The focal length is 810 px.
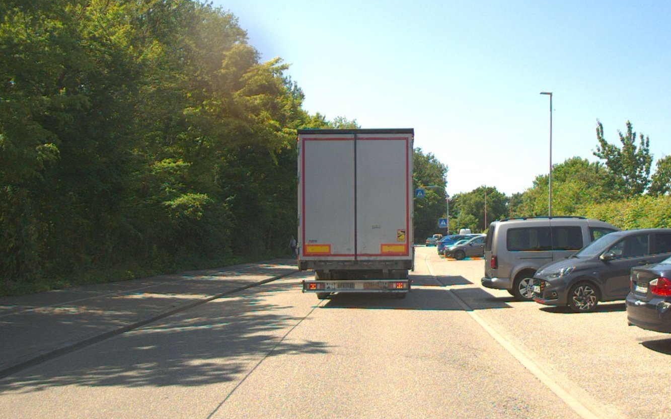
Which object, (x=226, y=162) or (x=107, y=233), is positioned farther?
(x=226, y=162)

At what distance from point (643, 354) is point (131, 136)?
2004cm

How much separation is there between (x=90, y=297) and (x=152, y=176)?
1409cm

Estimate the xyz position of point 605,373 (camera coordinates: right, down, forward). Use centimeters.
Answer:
(299, 174, 879)

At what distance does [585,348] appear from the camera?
10.7m

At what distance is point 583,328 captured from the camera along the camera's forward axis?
1267 cm

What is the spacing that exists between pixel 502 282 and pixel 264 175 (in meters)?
40.2

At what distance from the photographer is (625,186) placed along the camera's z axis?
131 ft

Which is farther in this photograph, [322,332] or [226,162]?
[226,162]

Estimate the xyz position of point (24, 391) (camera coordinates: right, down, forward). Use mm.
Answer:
(-3336, 1866, 8900)

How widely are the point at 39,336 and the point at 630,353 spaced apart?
8821 millimetres

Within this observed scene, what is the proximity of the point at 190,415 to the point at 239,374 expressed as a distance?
2061 millimetres

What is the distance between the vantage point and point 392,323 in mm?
14169

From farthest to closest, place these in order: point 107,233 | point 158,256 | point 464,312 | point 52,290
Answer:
point 158,256, point 107,233, point 52,290, point 464,312

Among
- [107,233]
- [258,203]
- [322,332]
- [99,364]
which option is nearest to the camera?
[99,364]

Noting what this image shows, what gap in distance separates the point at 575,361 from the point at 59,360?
6.81 meters

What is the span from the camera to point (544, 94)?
42.2 m

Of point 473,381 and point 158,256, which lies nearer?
point 473,381

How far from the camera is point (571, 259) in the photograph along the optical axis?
15.6m

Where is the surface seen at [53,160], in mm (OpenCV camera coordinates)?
(-7430, -1224, 22013)

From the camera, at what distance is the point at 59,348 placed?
12034mm

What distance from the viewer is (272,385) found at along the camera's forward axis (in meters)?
8.35

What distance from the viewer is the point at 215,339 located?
12.4m
